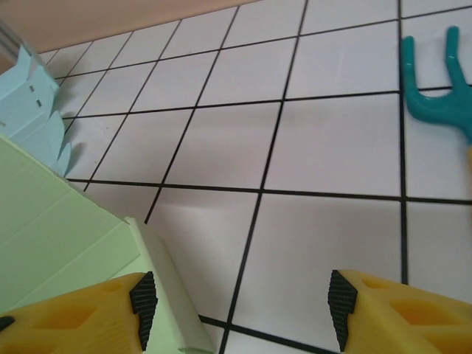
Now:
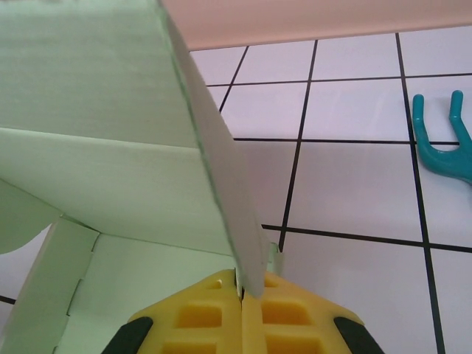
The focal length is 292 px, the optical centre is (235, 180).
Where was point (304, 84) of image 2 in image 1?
[293, 40]
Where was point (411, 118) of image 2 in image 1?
[401, 64]
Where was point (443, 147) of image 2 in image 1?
[434, 93]
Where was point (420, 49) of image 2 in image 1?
out of view
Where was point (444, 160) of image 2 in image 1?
[432, 107]
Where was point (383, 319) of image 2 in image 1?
hidden
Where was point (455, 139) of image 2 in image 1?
[449, 82]
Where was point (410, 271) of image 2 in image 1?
[383, 227]
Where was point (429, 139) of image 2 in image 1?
[418, 86]
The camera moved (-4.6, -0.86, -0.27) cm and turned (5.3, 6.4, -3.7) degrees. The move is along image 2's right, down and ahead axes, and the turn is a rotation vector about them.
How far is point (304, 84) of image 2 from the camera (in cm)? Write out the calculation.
In image 1: (293, 40)
Lens distortion: small
Corrected for the turn = (293, 40) rotated by (-5.3, -6.4, 3.7) degrees = (266, 77)
Parallax in x = 266 - 304 = -38 px
Pixels from centre = 266 - 235 = 31 px
Depth = (focal length · move right - pixels from centre · move ahead) / parallax = (292 · (-4.6) - 31 · (-0.27)) / (-38) = (-1343.2 - (-8.37)) / (-38) = -1334.83 / (-38) = 35.1 cm
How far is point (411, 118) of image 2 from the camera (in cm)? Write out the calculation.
In image 1: (401, 64)
Lens distortion: small
Corrected for the turn = (401, 64) rotated by (-5.3, -6.4, 3.7) degrees = (362, 108)
Parallax in x = 362 - 411 = -49 px
Pixels from centre = 362 - 235 = 127 px
Depth = (focal length · move right - pixels from centre · move ahead) / parallax = (292 · (-4.6) - 127 · (-0.27)) / (-49) = (-1343.2 - (-34.29)) / (-49) = -1308.91 / (-49) = 26.7 cm
